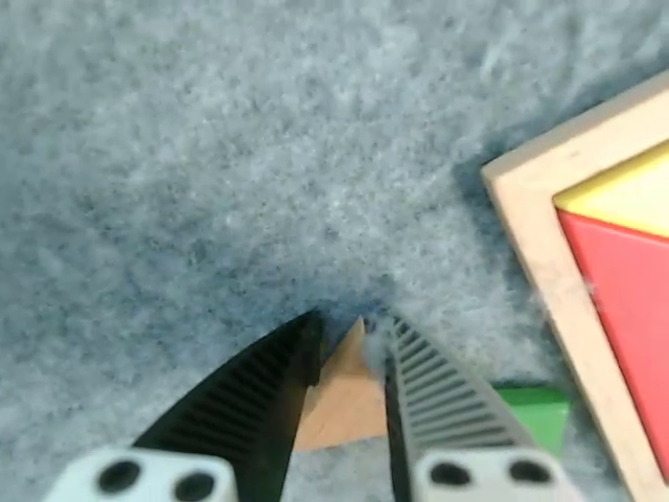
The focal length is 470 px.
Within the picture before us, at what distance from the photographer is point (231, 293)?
11.3 cm

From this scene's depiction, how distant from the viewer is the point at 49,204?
0.336 ft

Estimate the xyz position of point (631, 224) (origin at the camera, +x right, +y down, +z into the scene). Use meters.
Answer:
(0.058, -0.005, 0.093)

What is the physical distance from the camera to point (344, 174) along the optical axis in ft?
0.322

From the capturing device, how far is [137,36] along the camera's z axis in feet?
0.284

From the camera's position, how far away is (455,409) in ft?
0.289

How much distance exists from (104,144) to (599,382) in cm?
12.3

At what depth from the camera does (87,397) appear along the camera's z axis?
130 millimetres

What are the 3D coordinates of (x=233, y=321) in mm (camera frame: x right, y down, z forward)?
(-25, 18, 117)

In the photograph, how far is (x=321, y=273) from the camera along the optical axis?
110mm

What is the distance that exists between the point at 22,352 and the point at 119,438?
0.037 m

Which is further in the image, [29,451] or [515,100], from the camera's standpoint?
[29,451]

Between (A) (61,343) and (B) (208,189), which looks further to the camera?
(A) (61,343)

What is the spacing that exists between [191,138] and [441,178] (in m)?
0.052

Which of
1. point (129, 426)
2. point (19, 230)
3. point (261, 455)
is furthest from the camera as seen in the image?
point (129, 426)

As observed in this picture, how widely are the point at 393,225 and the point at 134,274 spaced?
0.201ft

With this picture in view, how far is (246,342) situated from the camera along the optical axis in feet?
0.393

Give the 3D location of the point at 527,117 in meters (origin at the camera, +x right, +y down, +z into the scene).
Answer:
(0.038, -0.026, 0.093)

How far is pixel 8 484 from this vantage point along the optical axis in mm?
148

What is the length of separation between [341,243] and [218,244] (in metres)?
0.028

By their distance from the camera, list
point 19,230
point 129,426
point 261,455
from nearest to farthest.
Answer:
point 261,455 < point 19,230 < point 129,426

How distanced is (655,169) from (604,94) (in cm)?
1.7

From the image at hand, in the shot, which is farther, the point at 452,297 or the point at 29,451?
the point at 29,451
